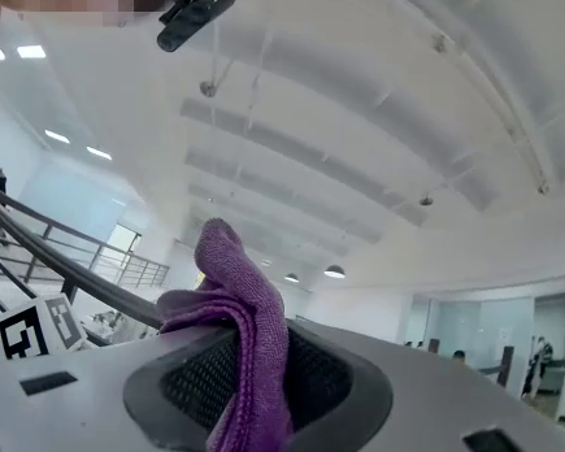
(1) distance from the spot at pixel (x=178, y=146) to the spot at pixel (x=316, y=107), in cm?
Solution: 320.9cm
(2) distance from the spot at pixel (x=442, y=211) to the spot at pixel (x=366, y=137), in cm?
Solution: 249.7cm
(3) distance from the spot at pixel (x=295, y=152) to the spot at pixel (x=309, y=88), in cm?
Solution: 137.3cm
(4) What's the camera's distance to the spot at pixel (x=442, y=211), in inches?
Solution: 144.0in
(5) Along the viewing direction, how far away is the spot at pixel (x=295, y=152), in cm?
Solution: 361.0cm
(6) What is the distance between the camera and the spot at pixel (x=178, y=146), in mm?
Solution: 3981mm
